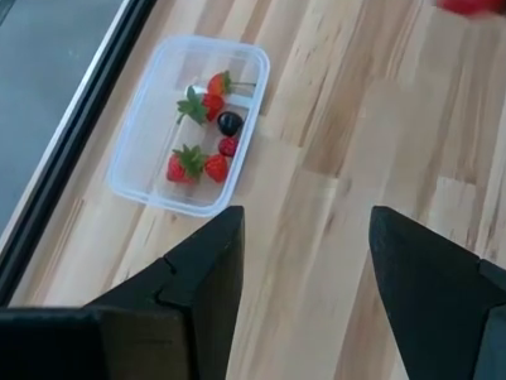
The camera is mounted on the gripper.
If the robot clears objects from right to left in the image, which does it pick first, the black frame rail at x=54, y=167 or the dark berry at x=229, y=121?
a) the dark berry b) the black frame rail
a
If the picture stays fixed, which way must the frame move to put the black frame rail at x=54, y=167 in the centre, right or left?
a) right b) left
b
